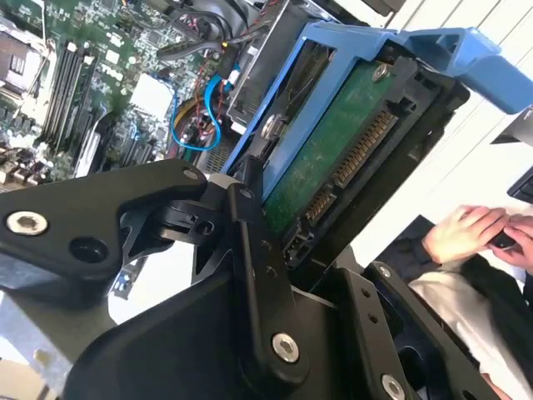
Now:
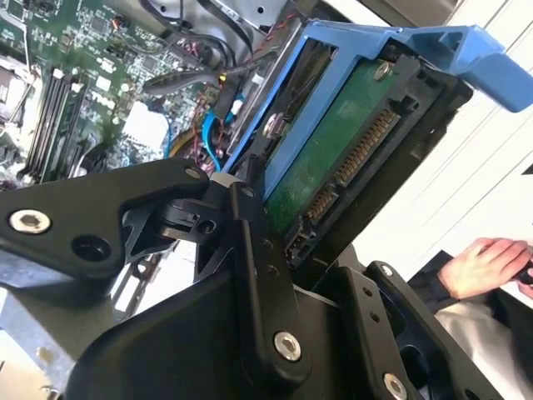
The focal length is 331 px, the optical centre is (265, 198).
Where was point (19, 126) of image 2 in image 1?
[35, 96]
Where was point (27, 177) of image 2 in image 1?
[43, 144]
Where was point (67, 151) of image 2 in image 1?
[79, 120]
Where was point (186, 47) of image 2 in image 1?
[187, 23]
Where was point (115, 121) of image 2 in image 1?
[123, 92]
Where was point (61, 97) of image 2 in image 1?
[74, 70]
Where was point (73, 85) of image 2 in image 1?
[86, 58]
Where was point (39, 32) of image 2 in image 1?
[53, 8]
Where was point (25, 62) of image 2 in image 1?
[41, 37]
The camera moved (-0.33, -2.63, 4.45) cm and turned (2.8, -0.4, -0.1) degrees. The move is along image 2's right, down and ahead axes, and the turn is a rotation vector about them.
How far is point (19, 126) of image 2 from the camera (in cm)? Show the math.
Match in image 1: (35, 96)
Lens distortion: small
Without the rotation = (35, 96) rotated by (-2.8, 0.4, 0.1) degrees = (42, 114)
Shift in x = 42 - 19 = 23 px
Pixels from centre = 42 - 265 = -223 px
Depth = (focal length × move right - pixels from centre × move ahead) / shift = (331 × (-0.33) - (-223) × 4.45) / 23 = (-109.23 - (-992.35)) / 23 = 883.12 / 23 = 38.4 cm
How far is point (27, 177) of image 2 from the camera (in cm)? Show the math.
Match in image 1: (43, 144)
Lens distortion: small
Without the rotation = (43, 144) rotated by (-2.8, 0.4, 0.1) degrees = (48, 160)
Shift in x = 48 - 27 = 21 px
Pixels from centre = 48 - 265 = -217 px
Depth = (focal length × move right - pixels from centre × move ahead) / shift = (331 × (-0.33) - (-217) × 4.45) / 21 = (-109.23 - (-965.65)) / 21 = 856.42 / 21 = 40.8 cm
